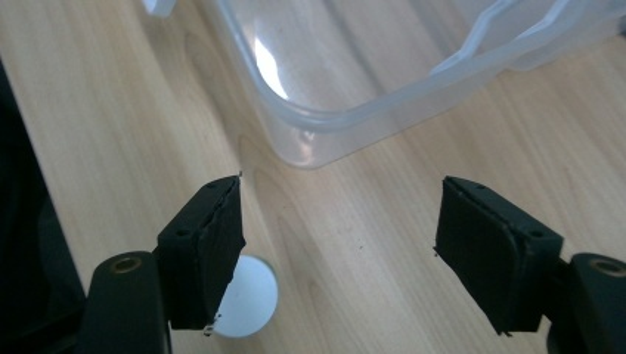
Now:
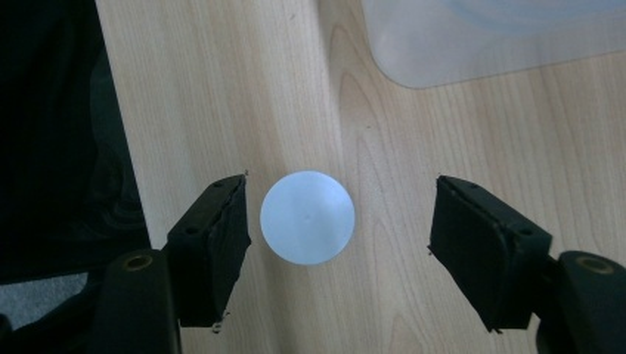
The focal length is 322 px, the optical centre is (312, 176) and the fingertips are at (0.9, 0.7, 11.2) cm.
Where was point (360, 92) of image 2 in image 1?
[271, 181]
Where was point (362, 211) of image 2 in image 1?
[297, 278]
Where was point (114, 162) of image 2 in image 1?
[66, 292]
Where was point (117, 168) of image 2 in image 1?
[69, 295]
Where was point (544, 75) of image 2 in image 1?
[406, 136]
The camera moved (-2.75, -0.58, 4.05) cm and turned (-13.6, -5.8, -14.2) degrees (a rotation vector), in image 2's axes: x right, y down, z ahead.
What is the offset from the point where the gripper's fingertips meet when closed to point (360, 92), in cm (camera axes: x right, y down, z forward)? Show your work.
In image 1: (271, 181)
Lens distortion: small
With the camera's turn undone = (271, 181) rotated by (13.6, 5.8, 14.2) degrees = (313, 98)
Disparity in x = 313 - 360 = -47 px
Pixels from centre = 313 - 312 = 1 px
Depth = (focal length * move right - pixels from centre * move ahead) / disparity = (322 * (-2.75) - 1 * 4.05) / (-47) = (-885.5 - 4.05) / (-47) = -889.55 / (-47) = 18.9 cm
Right of the camera = (x - centre x) * depth / focal length = (360 - 312) * 18.9 / 322 = 2.8 cm
Down from the camera = (y - centre y) * depth / focal length = (92 - 176) * 18.9 / 322 = -4.9 cm
From the fingertips = (right, down, depth) - fingertips = (2.8, -4.9, 18.9) - (0.9, 0.7, 11.2) = (1.9, -5.6, 7.7) cm
Is that point where the fingertips would close? no
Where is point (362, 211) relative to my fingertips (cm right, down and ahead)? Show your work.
In image 1: (297, 278)
Lens distortion: small
With the camera's turn undone = (297, 278) rotated by (13.6, 5.8, 14.2) degrees = (315, 196)
Disparity in x = 315 - 362 = -47 px
Pixels from centre = 315 - 312 = 3 px
Depth = (focal length * move right - pixels from centre * move ahead) / disparity = (322 * (-2.75) - 3 * 4.05) / (-47) = (-885.5 - 12.15) / (-47) = -897.65 / (-47) = 19.1 cm
Right of the camera = (x - centre x) * depth / focal length = (362 - 312) * 19.1 / 322 = 3.0 cm
Down from the camera = (y - centre y) * depth / focal length = (211 - 176) * 19.1 / 322 = 2.1 cm
From the fingertips = (right, down, depth) - fingertips = (3.0, 2.1, 19.1) - (0.9, 0.7, 11.2) = (2.1, 1.4, 7.9) cm
Is that point where the fingertips would close? no
